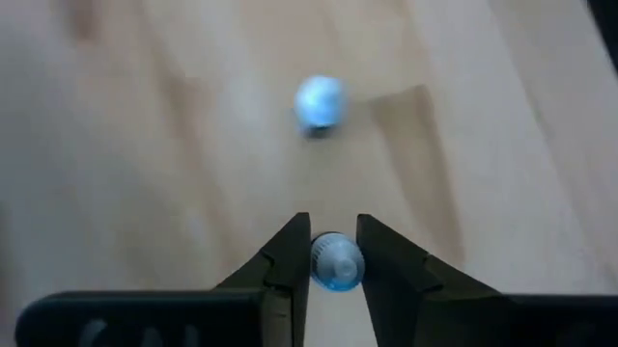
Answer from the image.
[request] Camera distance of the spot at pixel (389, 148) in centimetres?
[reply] 15.4
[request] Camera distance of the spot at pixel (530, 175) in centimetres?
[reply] 15.9
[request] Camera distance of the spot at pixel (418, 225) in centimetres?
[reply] 15.3
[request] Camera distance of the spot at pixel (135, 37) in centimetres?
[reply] 15.0
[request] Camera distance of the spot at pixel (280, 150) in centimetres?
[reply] 15.1
